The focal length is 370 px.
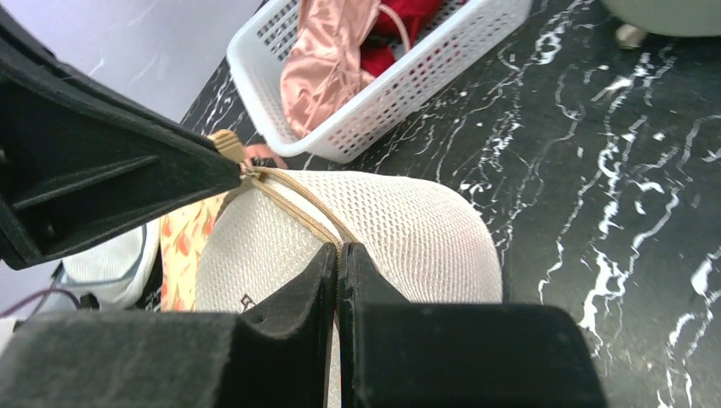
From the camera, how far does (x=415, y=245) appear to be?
0.650ft

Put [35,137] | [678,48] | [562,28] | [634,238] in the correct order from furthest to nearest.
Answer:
[562,28]
[678,48]
[634,238]
[35,137]

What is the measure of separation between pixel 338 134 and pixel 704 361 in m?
0.341

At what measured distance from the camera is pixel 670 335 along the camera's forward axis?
259 millimetres

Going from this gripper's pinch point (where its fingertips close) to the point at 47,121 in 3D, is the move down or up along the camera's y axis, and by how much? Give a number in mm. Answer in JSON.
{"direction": "up", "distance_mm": 46}

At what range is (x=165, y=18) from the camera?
639mm

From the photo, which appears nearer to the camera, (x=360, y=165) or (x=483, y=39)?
(x=483, y=39)

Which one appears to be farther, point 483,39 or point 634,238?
point 483,39

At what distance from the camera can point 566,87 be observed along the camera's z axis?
36.5cm

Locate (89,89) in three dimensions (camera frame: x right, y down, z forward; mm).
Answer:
(-102, -44, 137)

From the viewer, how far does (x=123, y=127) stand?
13.6 cm

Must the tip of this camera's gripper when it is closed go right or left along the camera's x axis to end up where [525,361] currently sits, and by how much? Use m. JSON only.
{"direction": "right", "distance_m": 0.022}

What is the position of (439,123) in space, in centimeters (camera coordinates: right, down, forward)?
(9.0, -9.6, 41.9)

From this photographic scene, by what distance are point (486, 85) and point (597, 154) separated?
14.0cm

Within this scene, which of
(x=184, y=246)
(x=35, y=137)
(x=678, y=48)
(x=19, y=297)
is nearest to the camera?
(x=35, y=137)

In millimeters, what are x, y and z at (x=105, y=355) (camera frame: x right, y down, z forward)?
(-22, 13, 31)

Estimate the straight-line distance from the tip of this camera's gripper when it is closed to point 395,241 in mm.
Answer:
47

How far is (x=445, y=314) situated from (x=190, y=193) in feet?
0.492

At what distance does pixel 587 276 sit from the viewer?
29.6cm

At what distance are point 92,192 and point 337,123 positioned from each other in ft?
0.763

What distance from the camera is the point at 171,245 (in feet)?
1.608

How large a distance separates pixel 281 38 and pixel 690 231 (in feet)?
1.649

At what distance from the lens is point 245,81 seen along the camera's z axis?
449mm

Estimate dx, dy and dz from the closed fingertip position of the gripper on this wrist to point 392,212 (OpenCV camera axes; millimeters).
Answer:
(25, -15, 48)

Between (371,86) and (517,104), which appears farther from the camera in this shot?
(517,104)

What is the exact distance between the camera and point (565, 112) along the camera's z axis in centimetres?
35.6

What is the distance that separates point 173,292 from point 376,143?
320 millimetres
